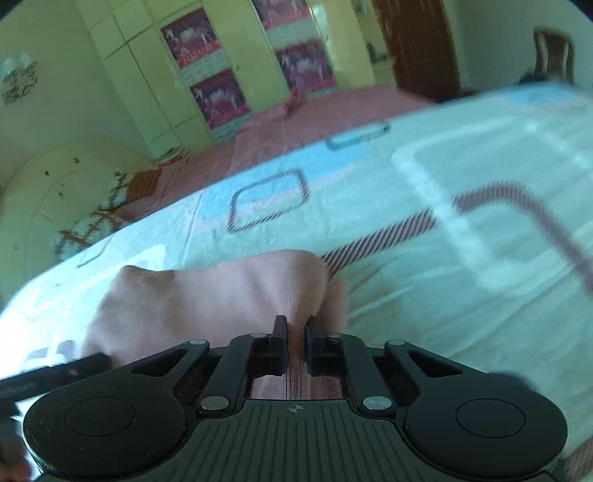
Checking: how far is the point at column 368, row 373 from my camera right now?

Approximately 7.0 centimeters.

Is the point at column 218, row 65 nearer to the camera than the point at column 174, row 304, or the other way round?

I'd say the point at column 174, row 304.

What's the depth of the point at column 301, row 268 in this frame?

Approximately 17.2 centimeters.

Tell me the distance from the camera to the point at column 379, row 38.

It's 199.0 centimeters away.

